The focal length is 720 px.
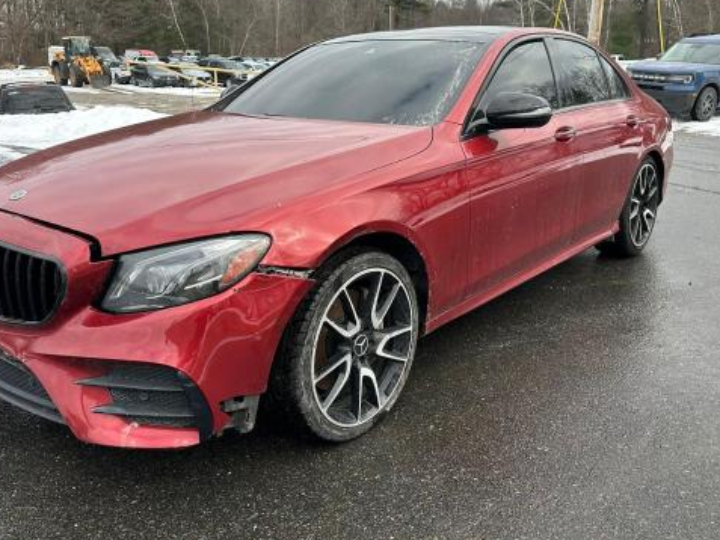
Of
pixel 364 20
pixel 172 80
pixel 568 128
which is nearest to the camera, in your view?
pixel 568 128

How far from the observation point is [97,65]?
3733cm

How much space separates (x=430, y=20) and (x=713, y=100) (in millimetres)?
59124

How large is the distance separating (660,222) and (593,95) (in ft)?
8.59

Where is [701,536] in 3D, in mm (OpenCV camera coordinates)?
(1111, 867, 2358)

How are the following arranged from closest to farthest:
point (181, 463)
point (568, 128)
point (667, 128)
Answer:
point (181, 463), point (568, 128), point (667, 128)

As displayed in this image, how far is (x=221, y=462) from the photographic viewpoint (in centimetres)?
276

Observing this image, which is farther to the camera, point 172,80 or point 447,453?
point 172,80

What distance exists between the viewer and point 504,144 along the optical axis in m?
3.51

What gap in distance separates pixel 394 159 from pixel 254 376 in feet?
3.62

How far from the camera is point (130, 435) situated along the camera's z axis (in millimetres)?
2330

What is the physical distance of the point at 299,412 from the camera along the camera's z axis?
8.71 feet

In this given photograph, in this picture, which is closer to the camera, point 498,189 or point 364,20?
point 498,189

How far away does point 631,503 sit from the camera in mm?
2530

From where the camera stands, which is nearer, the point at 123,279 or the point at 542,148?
the point at 123,279

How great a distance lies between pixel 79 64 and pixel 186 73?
6229mm

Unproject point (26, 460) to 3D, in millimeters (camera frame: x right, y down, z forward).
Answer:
(-1267, 724, 2765)

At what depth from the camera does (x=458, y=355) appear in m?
3.77

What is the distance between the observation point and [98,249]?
2.34 meters

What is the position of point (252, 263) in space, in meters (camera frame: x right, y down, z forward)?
(-0.36, -0.02, 2.40)

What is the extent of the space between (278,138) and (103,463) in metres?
1.52

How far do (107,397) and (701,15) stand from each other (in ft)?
180

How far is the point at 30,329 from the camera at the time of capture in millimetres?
2432
